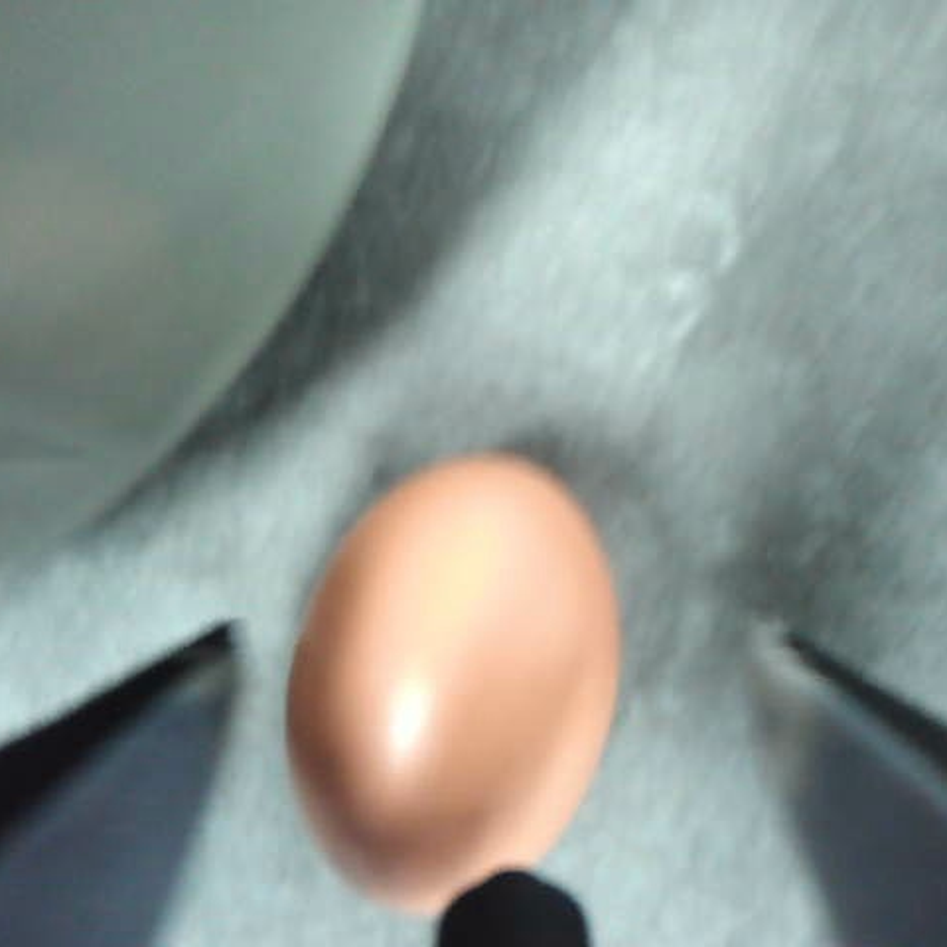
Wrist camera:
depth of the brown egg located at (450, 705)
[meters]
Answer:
0.102 meters
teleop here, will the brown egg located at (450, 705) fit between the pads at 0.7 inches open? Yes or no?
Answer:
no
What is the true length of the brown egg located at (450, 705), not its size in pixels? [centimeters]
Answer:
5.7 centimeters
